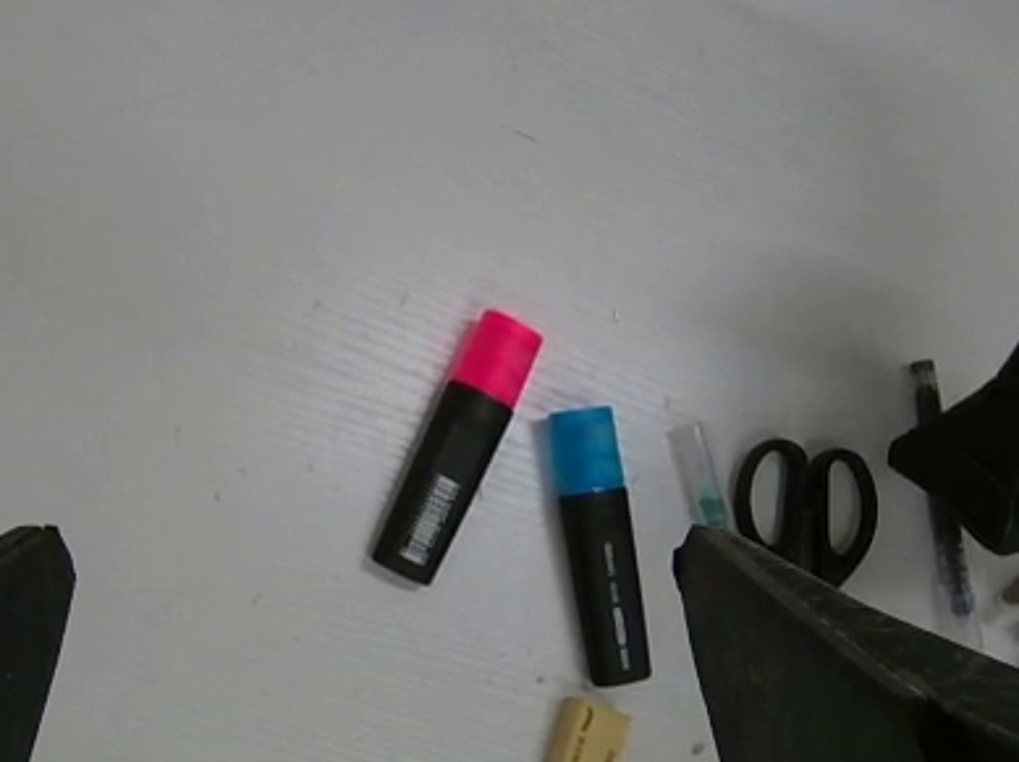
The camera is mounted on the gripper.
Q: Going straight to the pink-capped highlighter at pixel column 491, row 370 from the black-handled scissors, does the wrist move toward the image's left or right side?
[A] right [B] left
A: B
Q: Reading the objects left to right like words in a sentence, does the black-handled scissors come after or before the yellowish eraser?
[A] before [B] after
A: B
